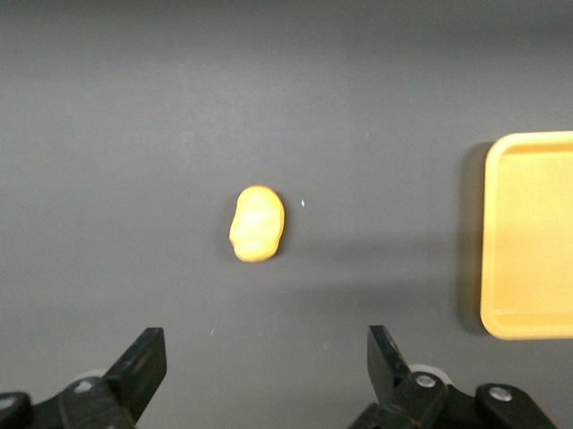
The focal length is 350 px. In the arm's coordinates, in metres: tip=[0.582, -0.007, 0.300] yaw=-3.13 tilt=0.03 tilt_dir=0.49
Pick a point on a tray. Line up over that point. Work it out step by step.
Tray: pixel (528, 205)
Where the gripper would land: (287, 242)
Gap right in the image ≈ 0.319 m
Gap up in the image ≈ 0.044 m
Image right, in the arm's axes = (cos(yaw), sin(yaw)) = (cos(-3.13), sin(-3.13)) = (-1.000, -0.012)
Image up, in the arm's axes = (-sin(yaw), cos(yaw)) = (0.012, -1.000)
Move = gap right × image right + gap up × image up = 0.319 × (-1.000, -0.012) + 0.044 × (0.012, -1.000) = (-0.318, -0.048) m
New position = tip + move = (0.582, -0.007) + (-0.318, -0.048) = (0.264, -0.055) m
Distance to move = √((-0.318)² + (-0.048)²) = 0.322 m
Lined up before moving (within 0.02 m)? 0.322 ≥ 0.02, so no
